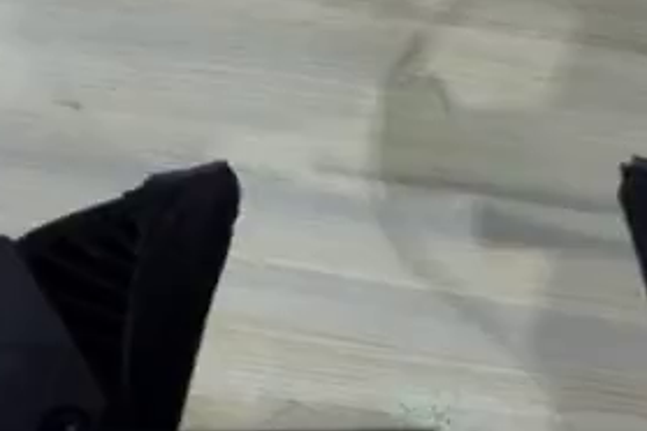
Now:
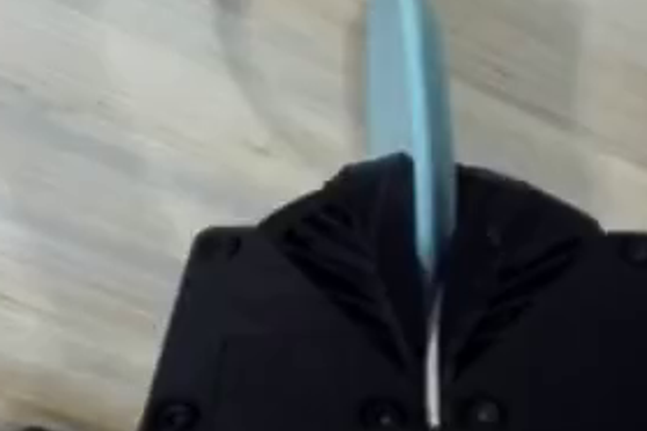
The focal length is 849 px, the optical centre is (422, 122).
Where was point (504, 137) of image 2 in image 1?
[287, 29]
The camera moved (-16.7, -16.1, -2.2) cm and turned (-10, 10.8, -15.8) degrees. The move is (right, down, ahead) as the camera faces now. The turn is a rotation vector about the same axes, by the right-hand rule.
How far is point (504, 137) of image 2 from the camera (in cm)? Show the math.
Match in image 1: (287, 29)
Lens distortion: small
With the camera's turn undone = (287, 29) rotated by (10, -10.8, 15.8) degrees = (164, -192)
Shift in x = 164 - 504 = -340 px
Pixels from centre = 164 - 422 = -258 px
Depth = (focal length * move right - pixels from centre * move ahead) / shift = (849 * (-16.7) - (-258) * (-2.2)) / (-340) = (-14178.3 - 567.6) / (-340) = -14745.9 / (-340) = 43.4 cm
